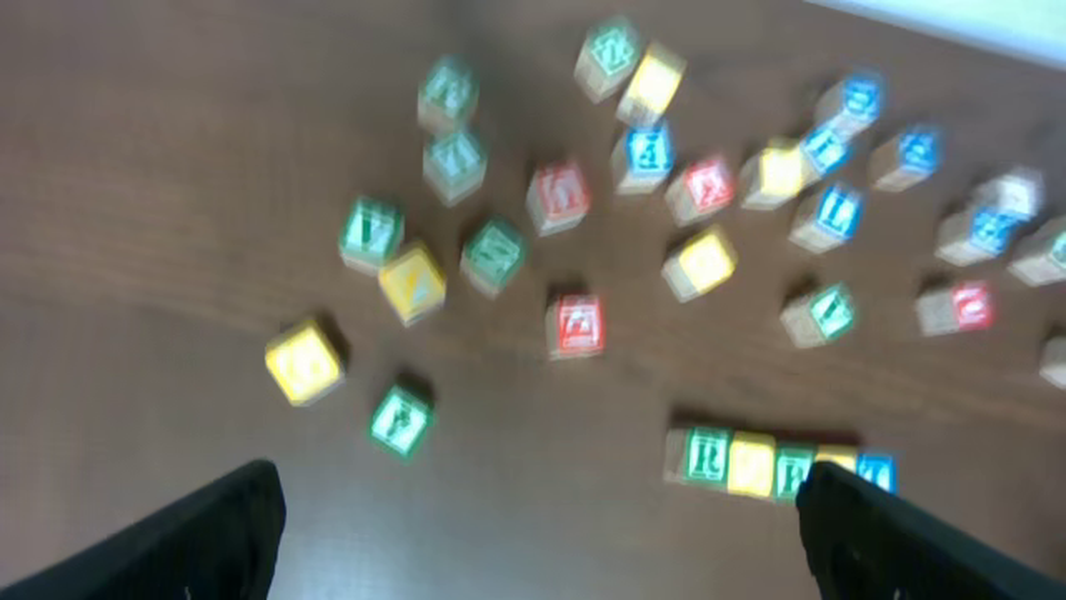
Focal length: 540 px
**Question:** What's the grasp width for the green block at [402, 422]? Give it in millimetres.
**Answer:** 29 mm

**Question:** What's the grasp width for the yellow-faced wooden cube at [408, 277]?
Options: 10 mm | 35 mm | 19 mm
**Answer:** 35 mm

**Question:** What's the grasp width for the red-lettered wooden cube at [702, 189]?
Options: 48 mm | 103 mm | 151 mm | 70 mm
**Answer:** 48 mm

